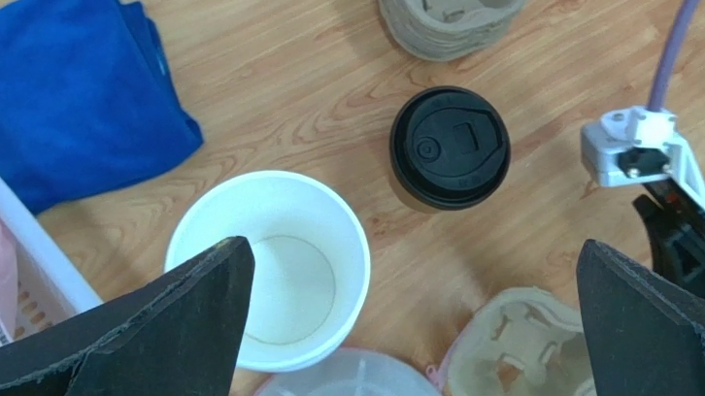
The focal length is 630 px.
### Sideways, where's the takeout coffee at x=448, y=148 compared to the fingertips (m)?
Probably 0.020 meters right.

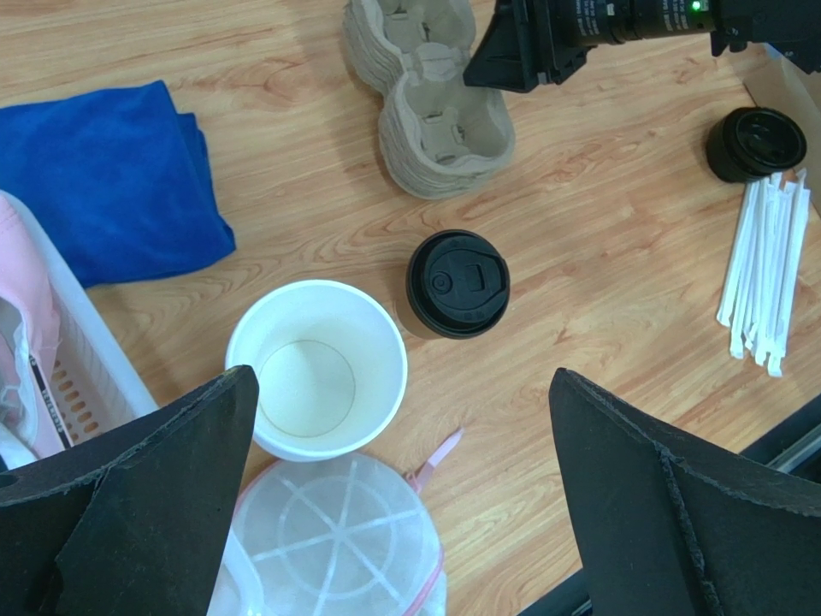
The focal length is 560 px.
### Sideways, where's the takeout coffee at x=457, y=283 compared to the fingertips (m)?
Probably 0.040 meters right.

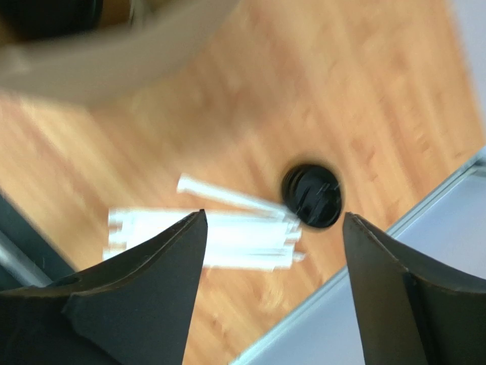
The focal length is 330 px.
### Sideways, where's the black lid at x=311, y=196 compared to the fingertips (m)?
Probably 0.052 meters right.

